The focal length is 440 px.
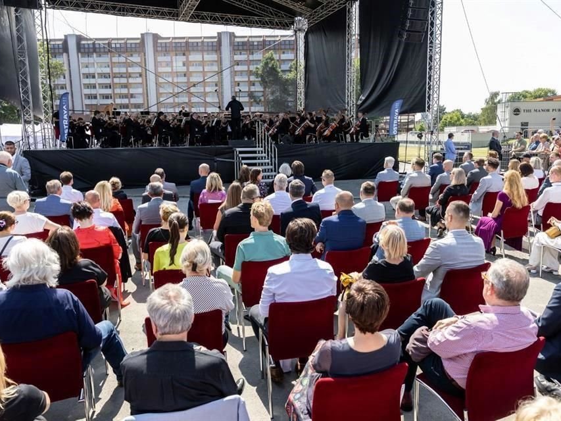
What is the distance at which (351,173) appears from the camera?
12.4 meters

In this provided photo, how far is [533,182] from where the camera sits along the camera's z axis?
242 inches

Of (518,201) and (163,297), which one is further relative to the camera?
(518,201)

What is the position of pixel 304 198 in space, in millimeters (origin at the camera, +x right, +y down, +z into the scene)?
(351, -165, 6300)

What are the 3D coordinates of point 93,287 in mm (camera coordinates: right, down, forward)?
(-1228, 503, 2932)

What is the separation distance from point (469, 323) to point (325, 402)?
764mm

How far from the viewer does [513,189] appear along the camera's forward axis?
201 inches

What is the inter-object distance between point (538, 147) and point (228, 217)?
10183 mm

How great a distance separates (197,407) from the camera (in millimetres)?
1484

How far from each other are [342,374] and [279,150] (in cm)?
1006

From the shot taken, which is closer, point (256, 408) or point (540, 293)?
point (256, 408)

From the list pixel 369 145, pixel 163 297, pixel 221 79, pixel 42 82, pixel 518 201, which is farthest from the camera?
pixel 221 79

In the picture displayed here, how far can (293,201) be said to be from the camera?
4873mm

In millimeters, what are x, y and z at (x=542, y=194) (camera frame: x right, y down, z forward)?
(3203, -197, 5274)

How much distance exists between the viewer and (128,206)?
21.3 feet

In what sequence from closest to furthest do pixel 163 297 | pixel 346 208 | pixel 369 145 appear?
pixel 163 297, pixel 346 208, pixel 369 145

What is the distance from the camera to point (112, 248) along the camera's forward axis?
3.87 metres

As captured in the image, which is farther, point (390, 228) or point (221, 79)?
point (221, 79)

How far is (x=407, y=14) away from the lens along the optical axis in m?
10.7

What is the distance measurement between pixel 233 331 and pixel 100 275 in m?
1.29

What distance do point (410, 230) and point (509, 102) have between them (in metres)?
42.6

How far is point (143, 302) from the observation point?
4516 mm

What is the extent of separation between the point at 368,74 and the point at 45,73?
9966 millimetres
